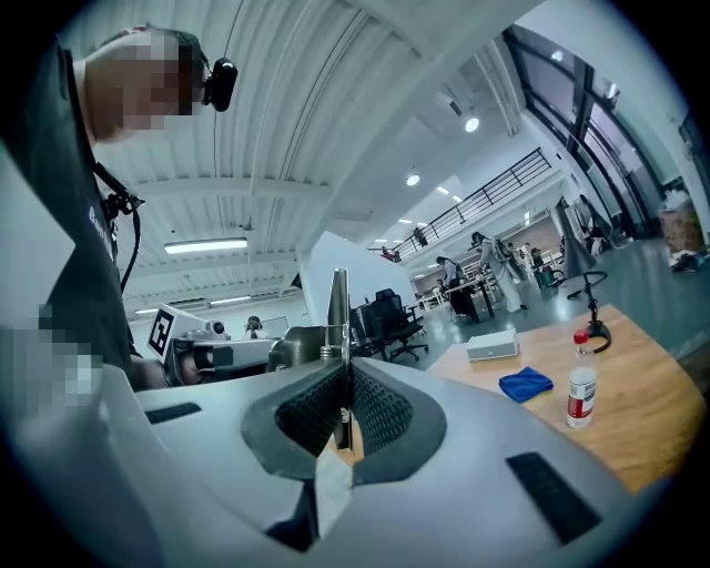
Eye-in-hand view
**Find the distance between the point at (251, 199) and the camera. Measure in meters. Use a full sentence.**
From where the picture was taken, the point at (251, 199) is about 1.57 meters away.

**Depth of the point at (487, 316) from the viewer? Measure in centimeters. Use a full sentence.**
The z-distance from the camera to the point at (487, 316) is 262 centimeters.

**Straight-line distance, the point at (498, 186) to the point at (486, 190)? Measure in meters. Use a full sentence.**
distance from the point at (498, 186) to the point at (486, 190) is roughly 0.41 meters

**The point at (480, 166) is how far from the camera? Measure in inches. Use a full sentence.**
Seen from the camera, the point at (480, 166) lies at a depth of 157 inches.

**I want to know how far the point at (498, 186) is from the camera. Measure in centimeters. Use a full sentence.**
From where the picture was taken, the point at (498, 186) is about 380 centimeters away.

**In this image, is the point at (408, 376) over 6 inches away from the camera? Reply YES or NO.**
NO

